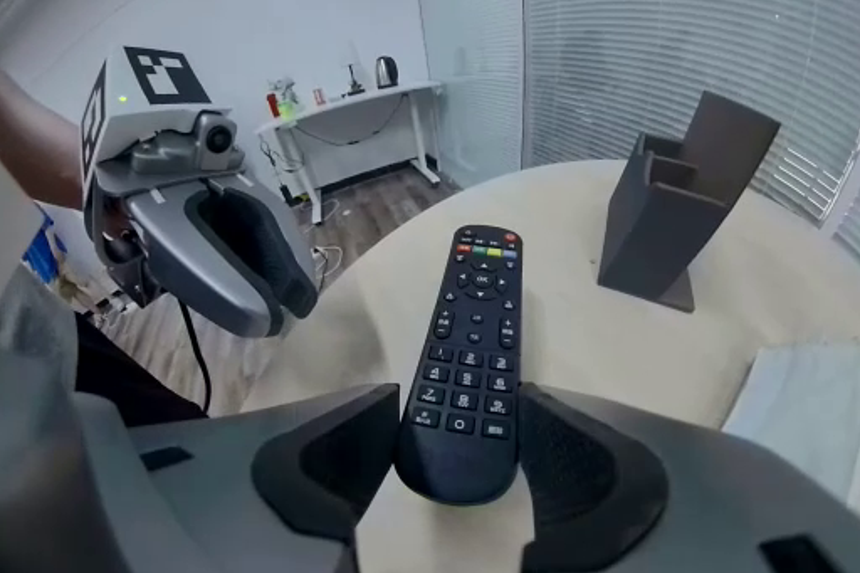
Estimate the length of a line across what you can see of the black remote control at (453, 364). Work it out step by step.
Actual size ≈ 4.2 cm
Edges: (418, 363), (517, 366)
Size in the image = sqrt((517 - 418)^2 + (366 - 363)^2) = 99 px
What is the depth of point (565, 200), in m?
0.316
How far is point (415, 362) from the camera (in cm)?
17.4
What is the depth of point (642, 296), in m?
0.191
